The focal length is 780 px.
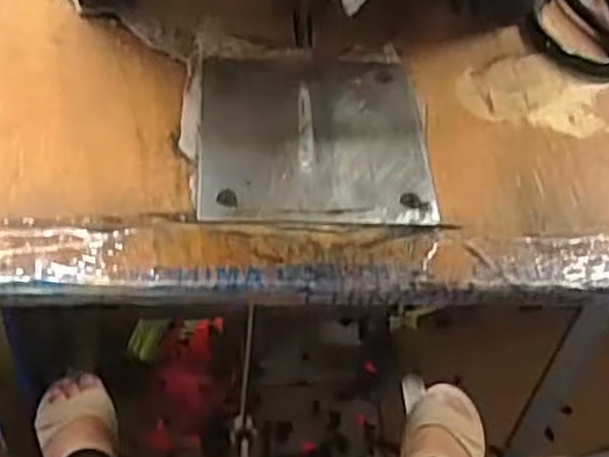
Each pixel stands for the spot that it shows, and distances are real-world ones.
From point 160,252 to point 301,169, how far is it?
92 mm

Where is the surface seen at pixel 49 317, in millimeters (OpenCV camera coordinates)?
(-299, 104, 892)

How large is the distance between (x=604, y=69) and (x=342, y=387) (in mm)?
770

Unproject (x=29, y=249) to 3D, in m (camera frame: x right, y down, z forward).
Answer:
(-0.134, 0.010, 0.372)

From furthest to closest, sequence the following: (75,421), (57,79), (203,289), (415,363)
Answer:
(415,363) → (75,421) → (57,79) → (203,289)

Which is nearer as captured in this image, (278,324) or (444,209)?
(444,209)

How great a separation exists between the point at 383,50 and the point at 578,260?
184 millimetres

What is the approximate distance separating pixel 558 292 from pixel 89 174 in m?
0.25

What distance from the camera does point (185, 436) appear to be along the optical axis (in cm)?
110.3

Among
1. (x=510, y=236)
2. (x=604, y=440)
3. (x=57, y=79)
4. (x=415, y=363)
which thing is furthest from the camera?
(x=604, y=440)

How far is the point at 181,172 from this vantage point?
16.38 inches

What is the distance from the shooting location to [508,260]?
1.307 feet

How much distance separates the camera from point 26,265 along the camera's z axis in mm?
366

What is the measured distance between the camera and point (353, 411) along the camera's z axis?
46.21 inches

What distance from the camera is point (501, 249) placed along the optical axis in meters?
0.40

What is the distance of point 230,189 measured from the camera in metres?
0.41

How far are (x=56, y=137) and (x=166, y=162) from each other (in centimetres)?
6.4

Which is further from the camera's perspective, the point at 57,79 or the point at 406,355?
the point at 406,355

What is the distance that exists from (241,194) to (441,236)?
10.6 cm

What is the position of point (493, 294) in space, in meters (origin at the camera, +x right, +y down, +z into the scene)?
(0.093, 0.032, 0.390)

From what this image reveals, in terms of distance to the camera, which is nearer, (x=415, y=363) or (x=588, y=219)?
(x=588, y=219)

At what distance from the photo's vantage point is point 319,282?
0.38 m

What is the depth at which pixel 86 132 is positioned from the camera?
0.43 metres
